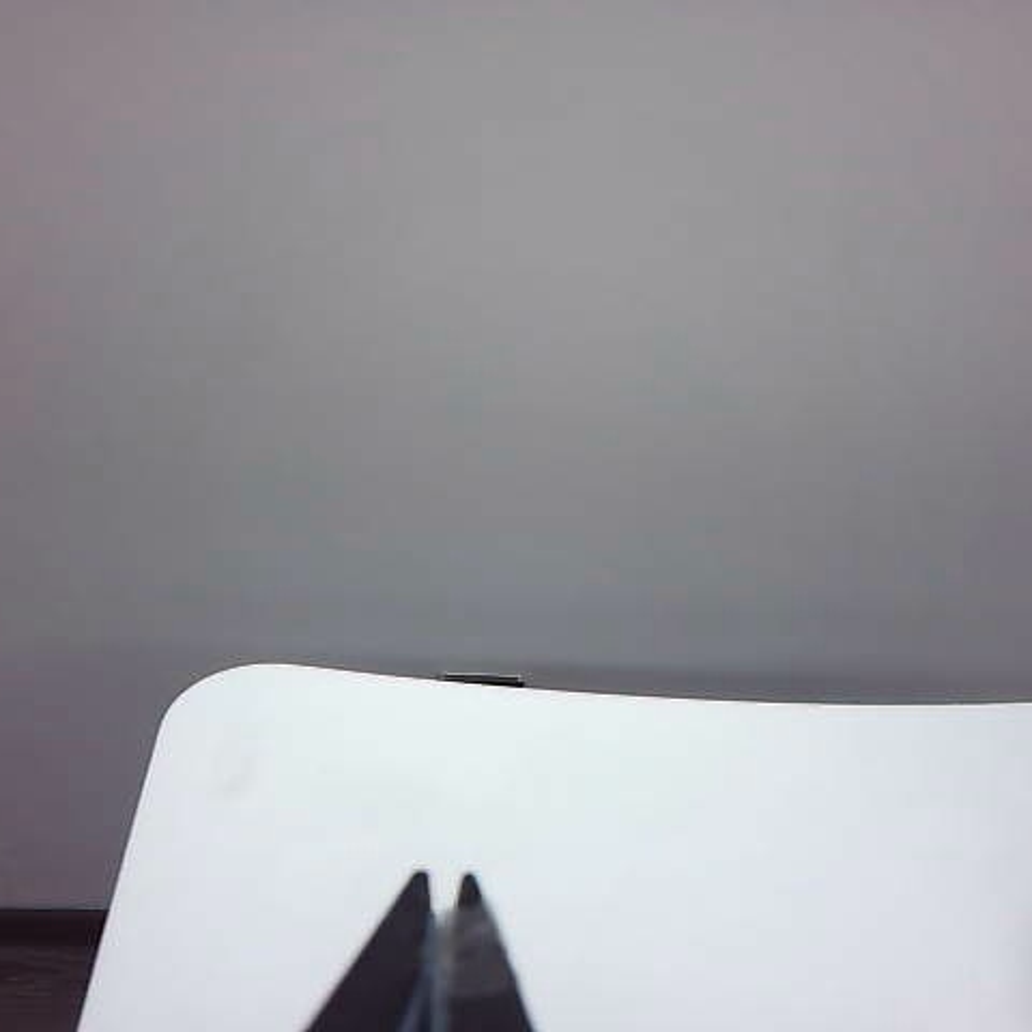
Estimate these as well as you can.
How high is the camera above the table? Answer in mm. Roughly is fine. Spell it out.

Three hundred thirty-four millimetres

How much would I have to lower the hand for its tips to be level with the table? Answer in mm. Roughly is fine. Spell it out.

Two hundred fifty-five millimetres

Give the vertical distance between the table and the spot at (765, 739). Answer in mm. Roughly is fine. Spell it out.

Zero millimetres

